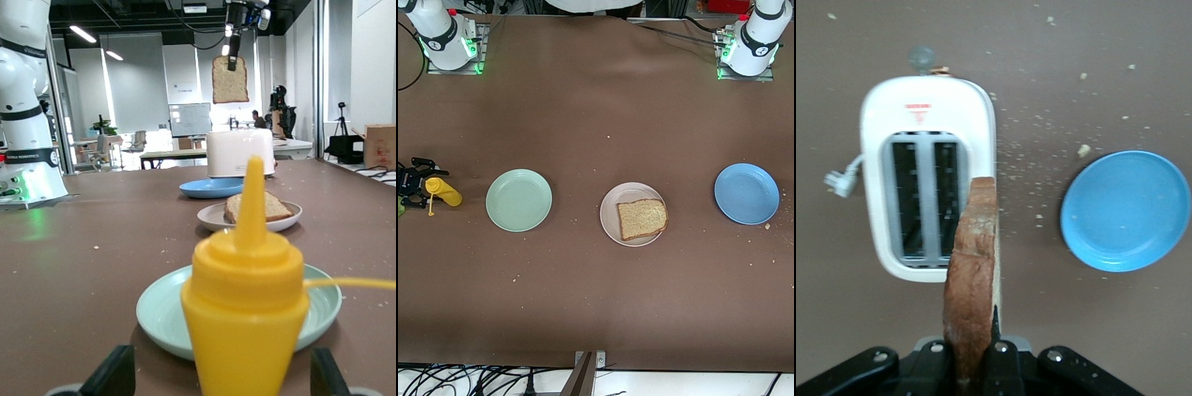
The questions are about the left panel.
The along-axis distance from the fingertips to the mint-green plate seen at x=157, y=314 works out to 18.9cm.
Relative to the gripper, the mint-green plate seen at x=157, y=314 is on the left.
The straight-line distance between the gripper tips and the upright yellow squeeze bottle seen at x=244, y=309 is 6.3cm.
